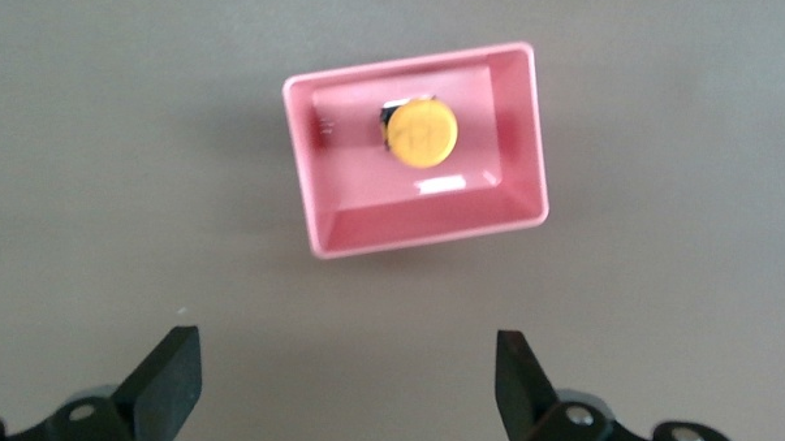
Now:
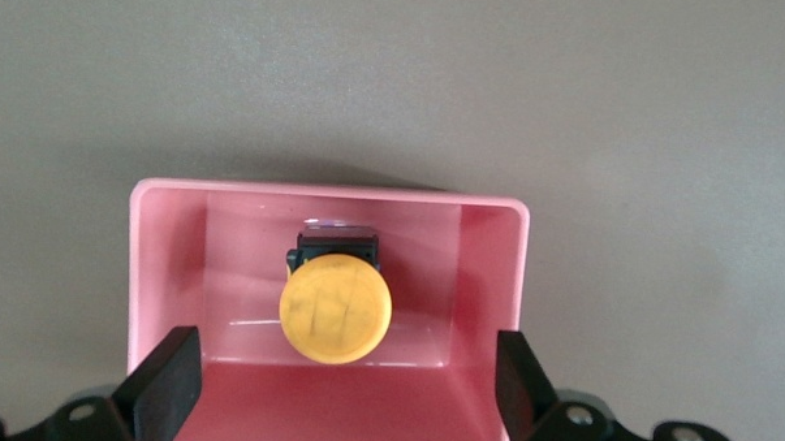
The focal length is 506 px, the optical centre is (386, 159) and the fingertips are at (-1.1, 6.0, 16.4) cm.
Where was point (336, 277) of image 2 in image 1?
[419, 110]
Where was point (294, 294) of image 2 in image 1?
[396, 126]
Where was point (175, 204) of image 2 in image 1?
[308, 94]
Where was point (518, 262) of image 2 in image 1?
[532, 87]
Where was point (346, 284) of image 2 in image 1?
[426, 113]
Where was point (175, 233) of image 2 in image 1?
[310, 116]
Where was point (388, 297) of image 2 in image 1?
[453, 118]
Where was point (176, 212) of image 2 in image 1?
[309, 100]
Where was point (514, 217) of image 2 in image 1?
[524, 57]
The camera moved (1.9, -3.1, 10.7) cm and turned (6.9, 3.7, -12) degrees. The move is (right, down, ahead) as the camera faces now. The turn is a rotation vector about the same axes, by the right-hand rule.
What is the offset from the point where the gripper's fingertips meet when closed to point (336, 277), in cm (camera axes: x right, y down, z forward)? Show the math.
Same point in image 1: (419, 110)
Lens distortion: small
With the camera's turn undone = (419, 110) rotated by (-6.9, -3.7, 12) degrees = (389, 175)
Shift in y = 175 - 277 = -102 px
Pixels from centre = 175 - 159 = 16 px
Depth = (focal length * move down - pixels from centre * move ahead) / shift = (506 * (-3.1) - 16 * 10.7) / (-102) = (-1568.6 - 171.2) / (-102) = -1739.8 / (-102) = 17.1 cm
Right of the camera = (x - centre x) * depth / focal length = (336 - 386) * 17.1 / 506 = -1.7 cm
Down from the camera = (y - centre y) * depth / focal length = (277 - 159) * 17.1 / 506 = 4.0 cm
Offset = (right, down, depth) - fingertips = (-1.7, 4.0, 17.1) - (-1.1, 6.0, 16.4) = (-0.6, -2.0, 0.7) cm
Between the fingers? no
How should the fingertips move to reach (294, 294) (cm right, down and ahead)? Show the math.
Same point in image 1: (396, 126)
Lens distortion: small
With the camera's turn undone = (396, 126) rotated by (-6.9, -3.7, 12) degrees = (364, 186)
Shift in y = 186 - 294 = -108 px
Pixels from centre = 186 - 159 = 27 px
Depth = (focal length * move down - pixels from centre * move ahead) / shift = (506 * (-3.1) - 27 * 10.7) / (-108) = (-1568.6 - 288.9) / (-108) = -1857.5 / (-108) = 17.2 cm
Right of the camera = (x - centre x) * depth / focal length = (294 - 386) * 17.2 / 506 = -3.1 cm
Down from the camera = (y - centre y) * depth / focal length = (294 - 159) * 17.2 / 506 = 4.6 cm
Offset = (right, down, depth) - fingertips = (-3.1, 4.6, 17.2) - (-1.1, 6.0, 16.4) = (-2.0, -1.4, 0.8) cm
Between the fingers? maybe
